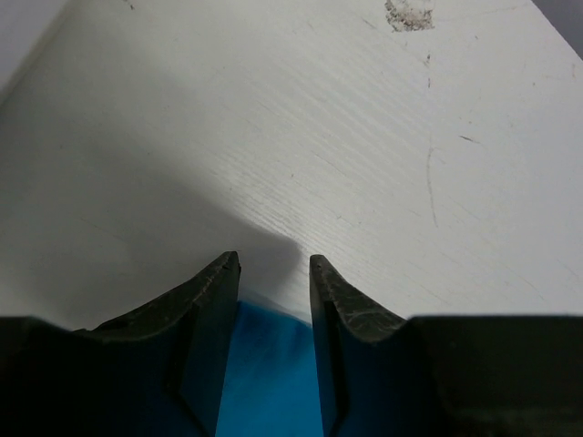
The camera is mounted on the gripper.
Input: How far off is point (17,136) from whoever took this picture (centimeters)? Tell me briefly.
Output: 12.3 centimetres or so.
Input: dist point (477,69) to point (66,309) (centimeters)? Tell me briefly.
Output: About 21.8 centimetres.
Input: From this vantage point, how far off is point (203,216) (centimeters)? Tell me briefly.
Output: That's 14.6 centimetres.
